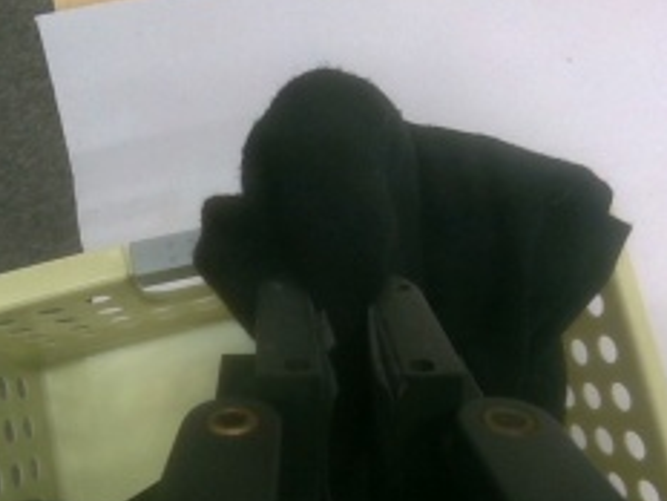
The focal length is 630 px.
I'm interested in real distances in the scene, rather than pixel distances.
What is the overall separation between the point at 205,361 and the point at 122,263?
8.7 cm

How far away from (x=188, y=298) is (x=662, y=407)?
15.0 cm

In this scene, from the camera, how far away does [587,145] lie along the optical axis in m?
0.294

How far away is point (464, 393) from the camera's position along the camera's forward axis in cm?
8.1

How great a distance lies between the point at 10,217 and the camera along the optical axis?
92.8cm

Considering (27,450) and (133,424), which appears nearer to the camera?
(27,450)

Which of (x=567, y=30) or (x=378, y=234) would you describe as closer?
(x=378, y=234)

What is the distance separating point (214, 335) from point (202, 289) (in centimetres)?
5.3

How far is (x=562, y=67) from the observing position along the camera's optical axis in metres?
0.300

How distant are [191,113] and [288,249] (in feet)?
0.578

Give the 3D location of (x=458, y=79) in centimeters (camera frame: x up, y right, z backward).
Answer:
(7.7, 5.5, -29.2)

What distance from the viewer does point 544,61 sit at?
299 mm

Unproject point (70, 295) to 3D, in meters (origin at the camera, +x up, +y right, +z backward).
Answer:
(-0.013, -0.077, -0.175)

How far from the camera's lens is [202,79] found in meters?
0.276

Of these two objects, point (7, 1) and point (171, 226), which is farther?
point (7, 1)

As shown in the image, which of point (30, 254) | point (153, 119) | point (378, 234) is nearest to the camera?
point (378, 234)

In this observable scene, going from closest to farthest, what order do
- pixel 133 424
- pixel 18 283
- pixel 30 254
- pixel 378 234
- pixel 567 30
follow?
1. pixel 378 234
2. pixel 18 283
3. pixel 133 424
4. pixel 567 30
5. pixel 30 254

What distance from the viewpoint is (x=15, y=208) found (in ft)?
3.056

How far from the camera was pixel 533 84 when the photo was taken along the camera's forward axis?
0.972ft

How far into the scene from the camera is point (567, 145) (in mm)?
293

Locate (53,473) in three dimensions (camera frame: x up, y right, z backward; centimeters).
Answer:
(-8.7, -10.9, -22.9)

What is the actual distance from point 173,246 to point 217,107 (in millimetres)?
115

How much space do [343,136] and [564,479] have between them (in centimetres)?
7.3
